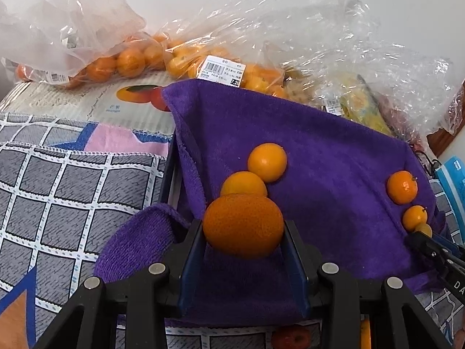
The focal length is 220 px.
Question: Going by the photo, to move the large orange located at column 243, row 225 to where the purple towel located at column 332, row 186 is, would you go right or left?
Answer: Right.

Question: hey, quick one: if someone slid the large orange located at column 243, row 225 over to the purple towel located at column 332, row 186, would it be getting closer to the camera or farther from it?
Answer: Farther.

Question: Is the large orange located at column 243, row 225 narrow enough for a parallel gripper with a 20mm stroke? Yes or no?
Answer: No.

